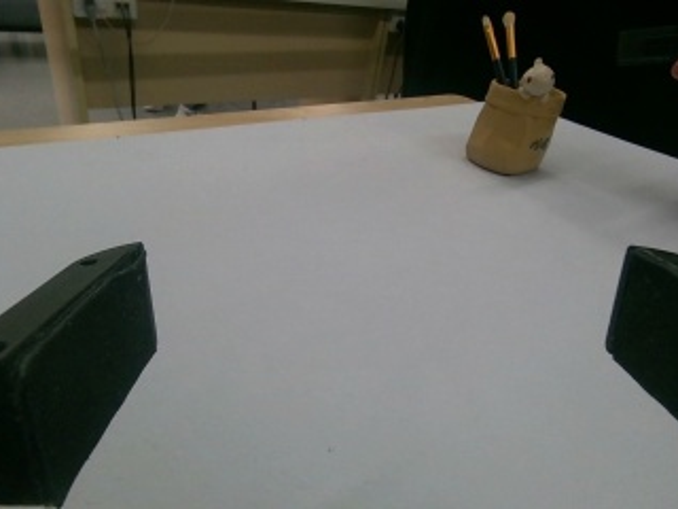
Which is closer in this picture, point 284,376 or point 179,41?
point 284,376

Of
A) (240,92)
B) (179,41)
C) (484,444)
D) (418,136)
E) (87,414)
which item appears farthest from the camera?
(240,92)

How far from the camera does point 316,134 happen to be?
48.3 centimetres

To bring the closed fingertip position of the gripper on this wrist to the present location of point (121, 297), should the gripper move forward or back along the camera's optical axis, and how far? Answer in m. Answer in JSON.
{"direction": "back", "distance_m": 0.033}

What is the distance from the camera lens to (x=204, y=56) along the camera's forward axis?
1.562 metres

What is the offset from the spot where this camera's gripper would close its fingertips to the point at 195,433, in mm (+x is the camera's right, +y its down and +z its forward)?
(-64, 68, 66)

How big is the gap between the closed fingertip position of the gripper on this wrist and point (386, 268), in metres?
0.181

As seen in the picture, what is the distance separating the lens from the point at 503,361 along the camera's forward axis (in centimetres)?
23.5

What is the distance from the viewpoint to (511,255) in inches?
12.86

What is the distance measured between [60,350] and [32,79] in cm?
323.0

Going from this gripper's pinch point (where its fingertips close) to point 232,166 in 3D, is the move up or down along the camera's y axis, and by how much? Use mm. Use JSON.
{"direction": "up", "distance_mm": 76}

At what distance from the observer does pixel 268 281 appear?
0.864 feet

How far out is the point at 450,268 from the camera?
301 mm

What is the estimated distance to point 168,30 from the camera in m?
1.450

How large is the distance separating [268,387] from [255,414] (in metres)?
0.015

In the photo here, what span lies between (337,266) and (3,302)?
6.92 inches

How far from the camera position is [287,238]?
303 mm

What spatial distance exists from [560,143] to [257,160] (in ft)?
1.254

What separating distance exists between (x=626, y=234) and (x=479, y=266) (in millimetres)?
163

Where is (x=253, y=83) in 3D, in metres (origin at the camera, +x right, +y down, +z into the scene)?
(-0.324, -0.642, 1.721)

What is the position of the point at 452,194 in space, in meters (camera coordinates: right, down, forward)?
(0.098, -0.053, 0.402)

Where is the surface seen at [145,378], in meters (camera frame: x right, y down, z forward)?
(-0.083, 0.053, 0.195)

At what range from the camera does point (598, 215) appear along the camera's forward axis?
1.332 ft

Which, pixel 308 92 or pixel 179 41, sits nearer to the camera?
pixel 179 41

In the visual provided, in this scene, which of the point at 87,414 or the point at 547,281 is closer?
the point at 87,414

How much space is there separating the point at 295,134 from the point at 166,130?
0.461 ft

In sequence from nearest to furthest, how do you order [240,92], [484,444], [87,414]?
[87,414]
[484,444]
[240,92]
